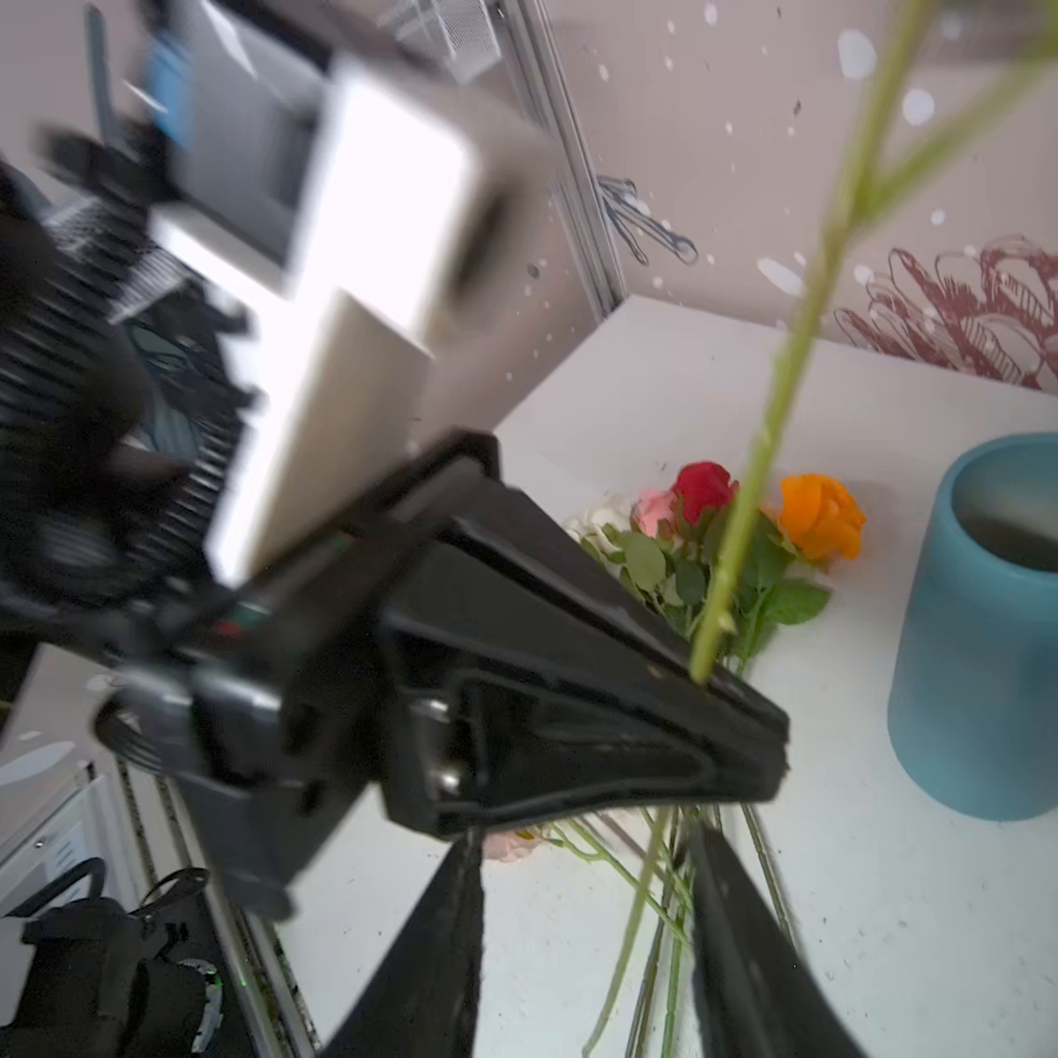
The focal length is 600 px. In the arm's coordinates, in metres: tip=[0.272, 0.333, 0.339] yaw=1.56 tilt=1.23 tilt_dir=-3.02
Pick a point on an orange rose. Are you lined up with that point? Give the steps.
Orange rose: pixel (821, 518)
Going straight down, the gripper lands at: (781, 1027)
Error right in the image ≈ 0.094 m
Error up in the image ≈ 0.275 m
Image right, in the arm's axes = (cos(yaw), sin(yaw)) = (cos(1.56), sin(1.56)) = (0.011, 1.000)
Image up, in the arm's axes = (-sin(yaw), cos(yaw)) = (-1.000, 0.011)
Move = error right × image right + error up × image up = 0.094 × (0.011, 1.000) + 0.275 × (-1.000, 0.011) = (-0.274, 0.097) m
New position = tip + move = (0.272, 0.333) + (-0.274, 0.097) = (-0.002, 0.430) m
Distance to move = √((-0.274)² + 0.097²) = 0.291 m
Lined up (within 0.02 m)? 0.291 ≥ 0.02, so no
